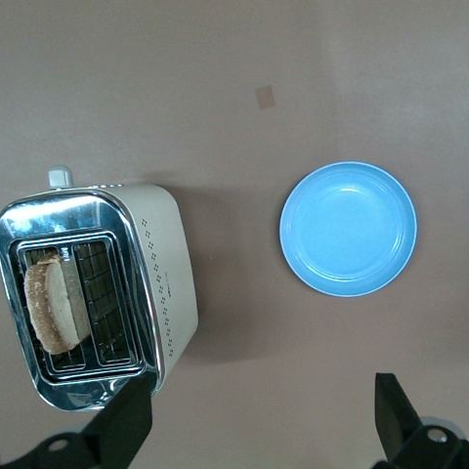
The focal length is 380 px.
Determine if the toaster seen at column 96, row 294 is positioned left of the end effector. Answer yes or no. Yes
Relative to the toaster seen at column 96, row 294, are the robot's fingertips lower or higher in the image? Lower
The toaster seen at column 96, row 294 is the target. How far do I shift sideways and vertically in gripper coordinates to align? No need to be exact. 0.21 meters to the left; 0.03 meters down
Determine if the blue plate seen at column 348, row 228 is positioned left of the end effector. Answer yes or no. No
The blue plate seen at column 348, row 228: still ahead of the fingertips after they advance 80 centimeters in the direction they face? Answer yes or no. No
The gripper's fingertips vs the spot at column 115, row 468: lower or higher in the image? Higher
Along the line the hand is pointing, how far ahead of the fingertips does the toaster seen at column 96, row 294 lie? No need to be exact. 0.27 meters
